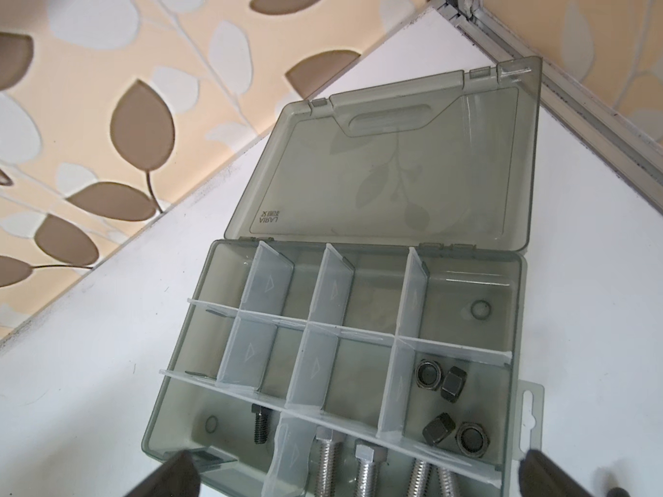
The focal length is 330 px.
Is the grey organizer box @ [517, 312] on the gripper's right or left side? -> right
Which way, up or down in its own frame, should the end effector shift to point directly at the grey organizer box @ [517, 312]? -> down
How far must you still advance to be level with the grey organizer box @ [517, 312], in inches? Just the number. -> 4.5
